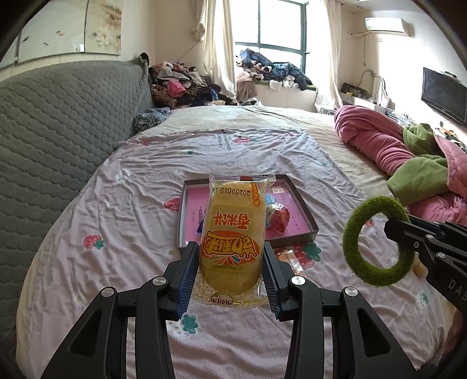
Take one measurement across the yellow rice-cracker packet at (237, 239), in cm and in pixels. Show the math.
Physical size ≈ 3.9 cm
Edges: (201, 237), (264, 241)
Size in pixels = √((264 - 201)² + (241 - 237)²) = 63 px
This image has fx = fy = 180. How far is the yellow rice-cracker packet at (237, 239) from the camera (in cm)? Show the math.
Depth = focal length · physical size / size in pixels = 180 · 3.9 / 63 = 11.1 cm
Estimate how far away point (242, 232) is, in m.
0.11
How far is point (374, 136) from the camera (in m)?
0.63
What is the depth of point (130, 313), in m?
0.06
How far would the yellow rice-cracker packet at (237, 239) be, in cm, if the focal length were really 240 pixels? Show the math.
Depth = focal length · physical size / size in pixels = 240 · 3.9 / 63 = 14.9 cm
